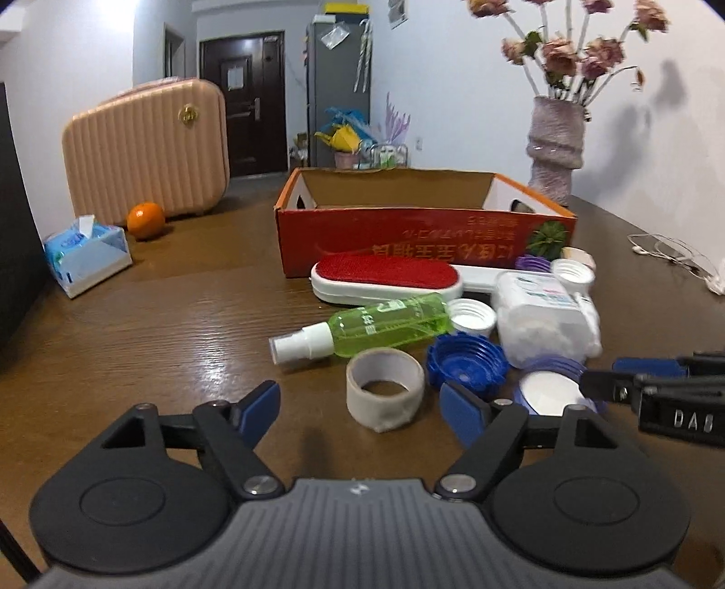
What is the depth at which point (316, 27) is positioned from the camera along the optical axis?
2.26m

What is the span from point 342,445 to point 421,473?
0.05 meters

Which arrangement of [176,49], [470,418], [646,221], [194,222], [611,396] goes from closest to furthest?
[470,418] < [611,396] < [194,222] < [646,221] < [176,49]

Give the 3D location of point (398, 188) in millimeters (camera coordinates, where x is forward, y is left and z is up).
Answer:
(517, -59, 181)

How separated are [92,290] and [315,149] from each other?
2957 millimetres

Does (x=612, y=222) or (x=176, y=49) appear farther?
(x=176, y=49)

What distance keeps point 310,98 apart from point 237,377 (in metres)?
3.10

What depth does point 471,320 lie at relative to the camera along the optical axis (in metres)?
0.25

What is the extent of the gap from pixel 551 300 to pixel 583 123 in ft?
1.98

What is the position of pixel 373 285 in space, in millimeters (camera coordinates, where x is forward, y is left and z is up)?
(275, -10, 13)

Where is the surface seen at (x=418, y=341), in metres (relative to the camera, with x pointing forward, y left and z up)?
(0.252, -0.043, -0.030)

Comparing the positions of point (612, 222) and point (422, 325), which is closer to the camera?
point (422, 325)

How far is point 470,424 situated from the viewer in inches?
4.08

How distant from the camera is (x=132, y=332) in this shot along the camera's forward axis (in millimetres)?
254

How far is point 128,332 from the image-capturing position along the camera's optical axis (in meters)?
0.25

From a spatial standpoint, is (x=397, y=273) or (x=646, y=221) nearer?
(x=397, y=273)

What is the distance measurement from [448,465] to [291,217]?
239 millimetres

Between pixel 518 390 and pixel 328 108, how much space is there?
3105mm

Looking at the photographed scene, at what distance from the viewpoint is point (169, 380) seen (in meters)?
0.21

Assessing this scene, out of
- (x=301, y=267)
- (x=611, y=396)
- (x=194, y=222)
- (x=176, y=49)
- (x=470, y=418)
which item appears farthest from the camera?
(x=176, y=49)

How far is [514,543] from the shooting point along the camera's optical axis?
0.04m

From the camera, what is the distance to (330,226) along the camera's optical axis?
0.31m

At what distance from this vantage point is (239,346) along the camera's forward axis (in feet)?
0.81
